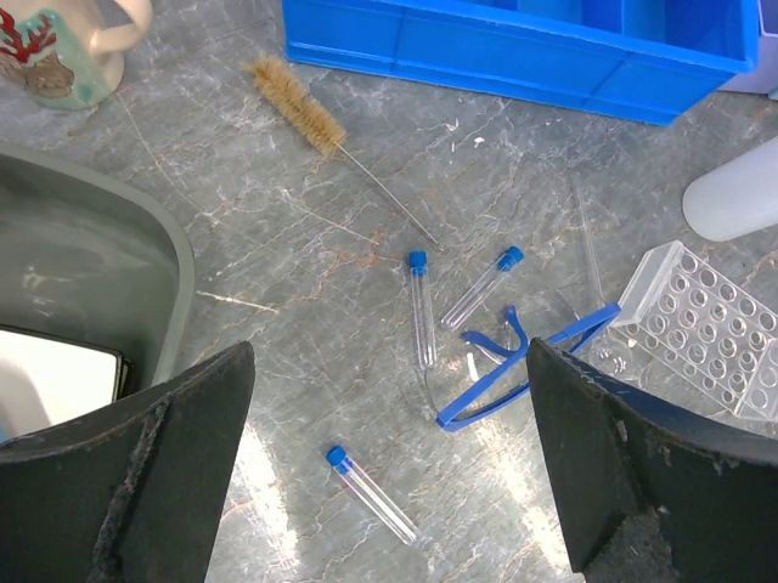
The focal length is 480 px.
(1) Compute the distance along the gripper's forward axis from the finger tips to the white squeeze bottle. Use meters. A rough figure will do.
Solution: 0.20
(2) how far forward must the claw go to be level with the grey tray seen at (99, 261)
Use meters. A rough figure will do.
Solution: 0.14
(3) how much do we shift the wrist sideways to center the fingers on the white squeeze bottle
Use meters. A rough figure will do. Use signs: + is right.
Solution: 0.26
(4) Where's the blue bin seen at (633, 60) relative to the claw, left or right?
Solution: right
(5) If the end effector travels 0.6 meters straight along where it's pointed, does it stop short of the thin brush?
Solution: No
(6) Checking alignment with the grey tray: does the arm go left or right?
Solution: left
